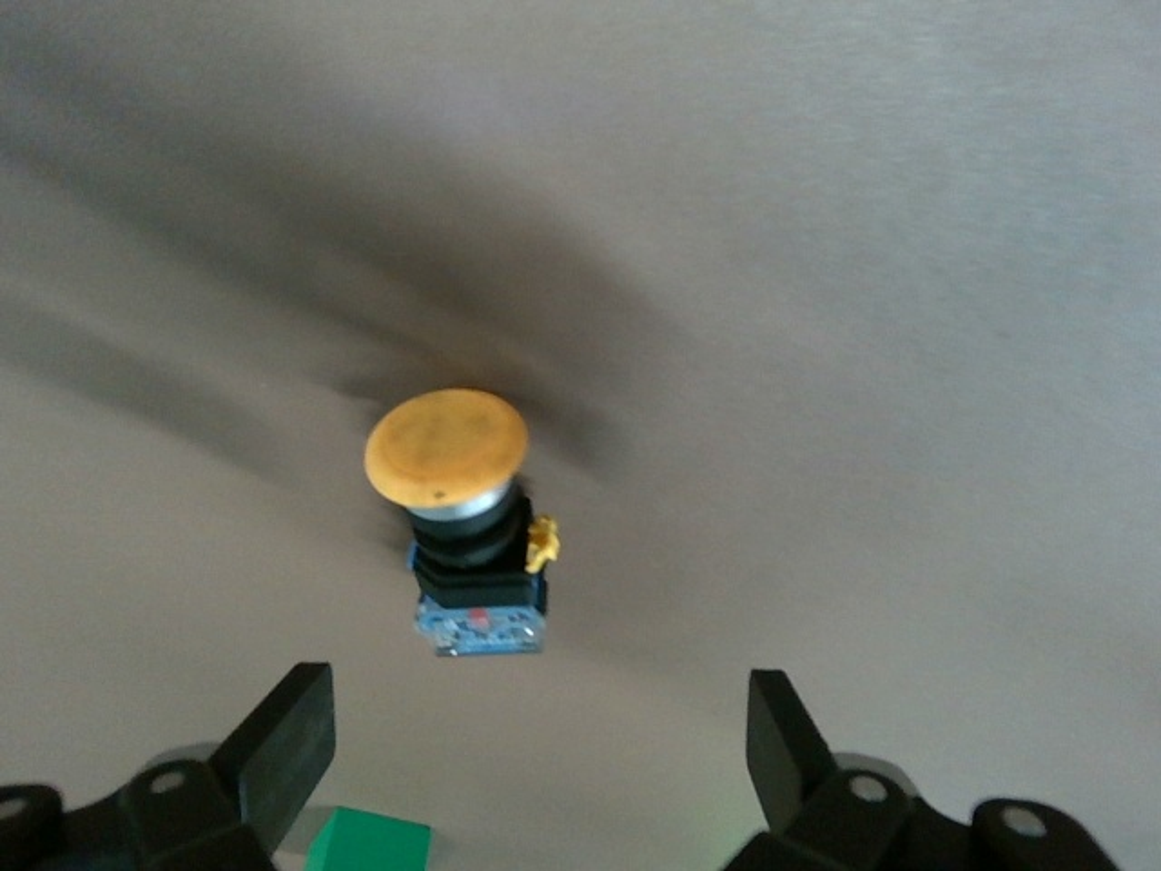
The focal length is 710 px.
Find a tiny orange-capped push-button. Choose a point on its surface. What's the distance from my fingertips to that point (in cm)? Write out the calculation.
Where the fingertips would meet: pixel (542, 709), depth ~ 16.4 cm
Tiny orange-capped push-button: pixel (448, 445), depth ~ 16.6 cm
Ahead = object depth - fingertip depth = 16.6 - 16.4 = 0.2 cm
Right of the fingertips ~ -2.2 cm
Down from the fingertips ~ -6.2 cm
Total distance = sqrt(ahead**2 + right**2 + down**2) = sqrt(0.2**2 + (-2.2)**2 + (-6.2)**2) = 6.6 cm
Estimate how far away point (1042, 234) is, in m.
0.158
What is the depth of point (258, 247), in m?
0.158
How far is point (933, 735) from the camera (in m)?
0.298
